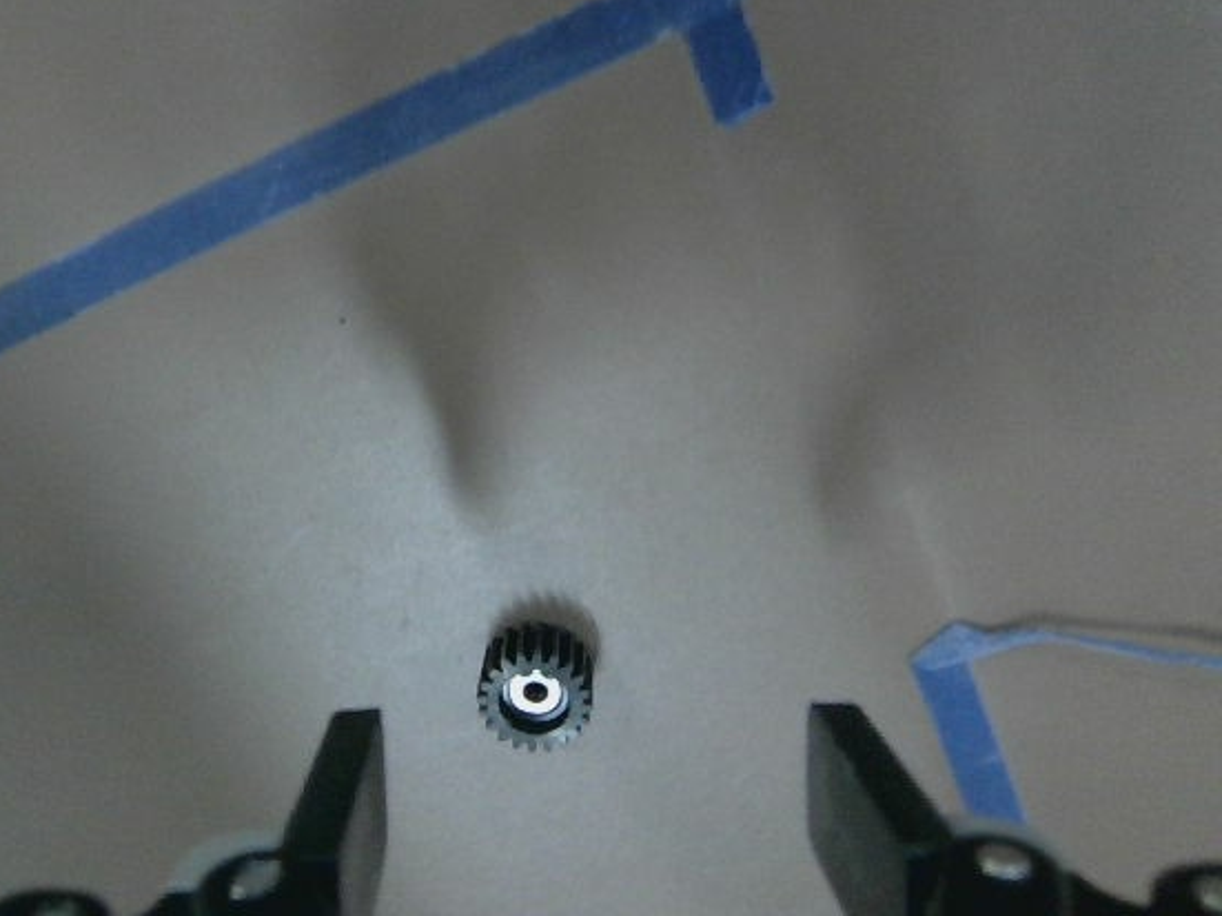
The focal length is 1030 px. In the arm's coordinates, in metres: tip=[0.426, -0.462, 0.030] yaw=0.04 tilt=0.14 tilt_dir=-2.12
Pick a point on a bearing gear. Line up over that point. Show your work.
Bearing gear: pixel (535, 684)
Spot straight below the gripper: (594, 639)
Error right in the image ≈ -0.011 m
Error up in the image ≈ -0.008 m
Image right, in the arm's axes = (cos(yaw), sin(yaw)) = (cos(0.04), sin(0.04)) = (0.999, 0.040)
Image up, in the arm's axes = (-sin(yaw), cos(yaw)) = (-0.040, 0.999)
Move = error right × image right + error up × image up = -0.011 × (0.999, 0.040) + (-0.008) × (-0.040, 0.999) = (-0.011, -0.008) m
Goal = tip + move = (0.426, -0.462) + (-0.011, -0.008) = (0.415, -0.470) m
Length of the move = √((-0.011)² + (-0.008)²) = 0.014 m
Lined up already (within 0.02 m)? 0.014 < 0.02, so yes
